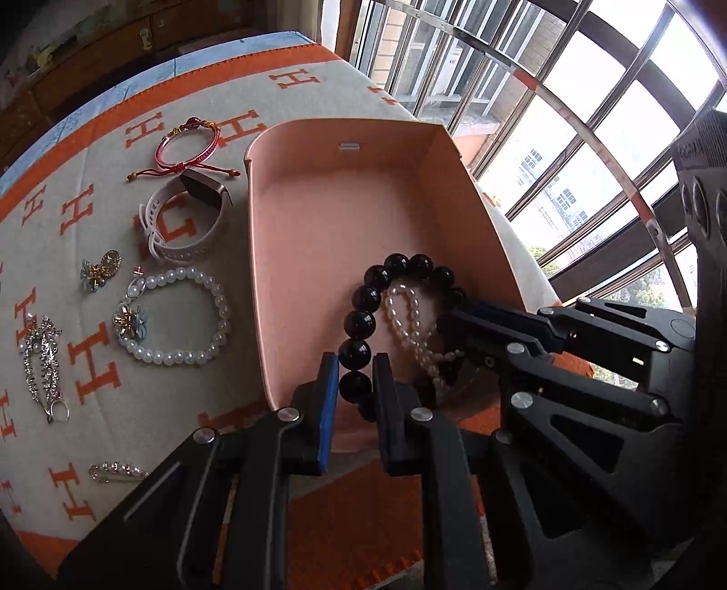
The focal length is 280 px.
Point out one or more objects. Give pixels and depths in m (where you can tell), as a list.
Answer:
- blanket (91, 218)
- pink tray (471, 214): 0.158 m

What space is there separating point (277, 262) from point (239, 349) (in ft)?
0.18

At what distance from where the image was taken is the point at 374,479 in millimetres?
125

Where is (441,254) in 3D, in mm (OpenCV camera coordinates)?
(57, -20, 180)

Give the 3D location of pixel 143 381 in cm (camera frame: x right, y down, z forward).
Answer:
(-12.5, 5.7, 12.1)

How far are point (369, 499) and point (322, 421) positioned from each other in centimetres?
9.0

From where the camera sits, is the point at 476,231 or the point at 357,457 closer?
the point at 357,457

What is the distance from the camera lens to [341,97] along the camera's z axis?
24.5 cm

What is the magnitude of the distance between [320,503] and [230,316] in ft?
0.38

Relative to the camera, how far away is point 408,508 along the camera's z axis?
0.12 meters

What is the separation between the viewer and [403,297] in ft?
0.54

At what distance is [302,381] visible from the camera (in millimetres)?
138

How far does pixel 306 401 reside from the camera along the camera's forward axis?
8.8cm

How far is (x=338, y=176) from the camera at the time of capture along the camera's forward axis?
0.615 feet

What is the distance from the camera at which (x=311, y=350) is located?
144 millimetres

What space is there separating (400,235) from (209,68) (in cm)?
35.3

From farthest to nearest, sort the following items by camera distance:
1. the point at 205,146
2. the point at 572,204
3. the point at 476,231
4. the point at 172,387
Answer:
the point at 572,204, the point at 205,146, the point at 476,231, the point at 172,387

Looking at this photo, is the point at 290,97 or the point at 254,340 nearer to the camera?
the point at 254,340
